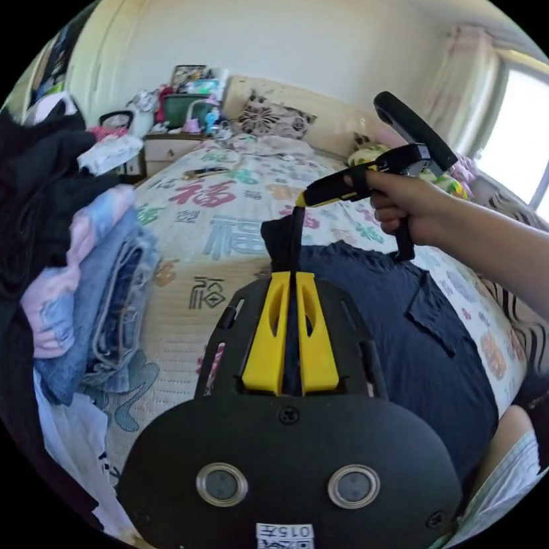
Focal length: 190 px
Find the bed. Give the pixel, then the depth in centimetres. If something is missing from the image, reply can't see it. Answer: 198,256, 33.2 centimeters
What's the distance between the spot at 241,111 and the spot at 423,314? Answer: 166.8 centimeters
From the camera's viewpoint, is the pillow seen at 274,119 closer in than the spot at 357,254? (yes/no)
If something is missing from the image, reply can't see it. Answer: No
